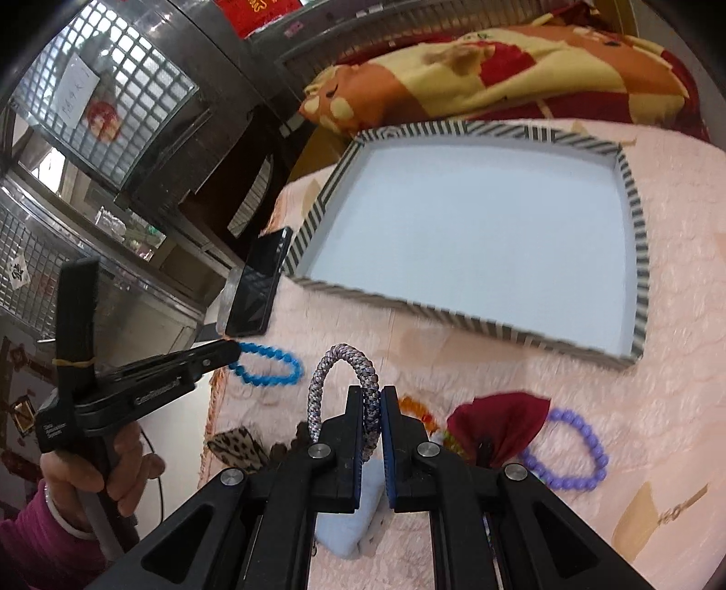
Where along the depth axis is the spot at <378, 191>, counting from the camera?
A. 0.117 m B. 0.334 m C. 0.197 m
B

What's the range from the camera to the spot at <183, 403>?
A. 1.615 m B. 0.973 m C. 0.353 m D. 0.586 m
A

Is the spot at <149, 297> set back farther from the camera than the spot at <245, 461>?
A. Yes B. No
A

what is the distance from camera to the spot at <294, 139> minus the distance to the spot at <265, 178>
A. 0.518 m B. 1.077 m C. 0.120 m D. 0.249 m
C

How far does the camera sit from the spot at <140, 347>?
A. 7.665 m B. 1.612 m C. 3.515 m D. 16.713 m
B

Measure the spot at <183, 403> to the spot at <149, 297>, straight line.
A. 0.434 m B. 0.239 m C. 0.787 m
C

